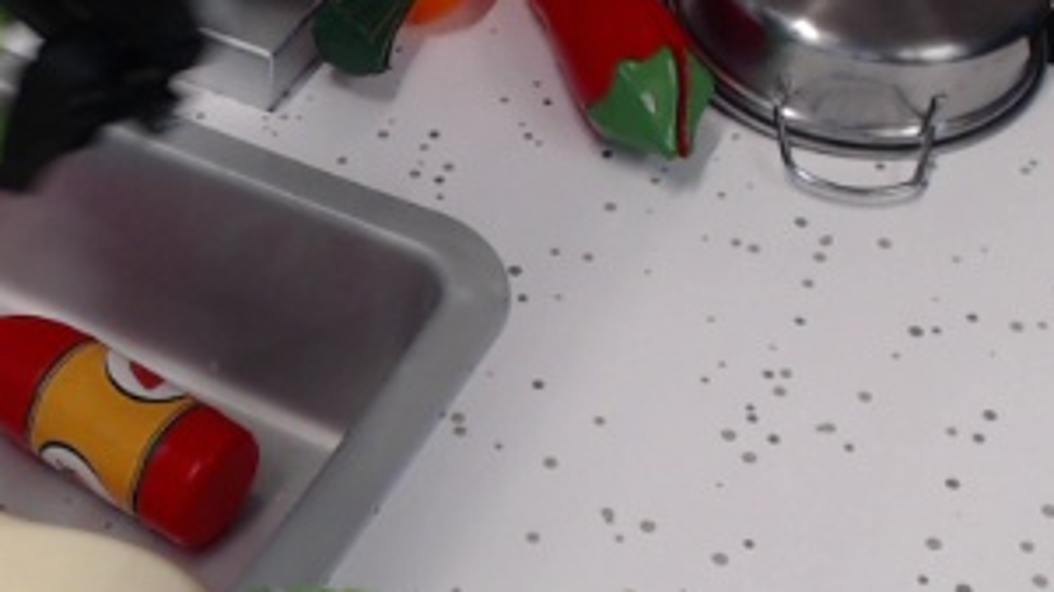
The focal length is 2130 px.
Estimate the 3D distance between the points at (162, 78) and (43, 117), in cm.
2.8
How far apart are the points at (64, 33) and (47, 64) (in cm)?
1.0
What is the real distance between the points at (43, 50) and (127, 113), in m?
0.021
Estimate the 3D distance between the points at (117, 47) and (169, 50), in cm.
1.6
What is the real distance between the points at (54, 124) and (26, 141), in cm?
1.3
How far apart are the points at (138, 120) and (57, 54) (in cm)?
2.2
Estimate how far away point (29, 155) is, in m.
0.444
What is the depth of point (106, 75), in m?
0.427
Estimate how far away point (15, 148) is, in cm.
44.6
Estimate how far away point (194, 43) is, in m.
0.412
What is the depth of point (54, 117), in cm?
43.0
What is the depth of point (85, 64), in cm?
42.0
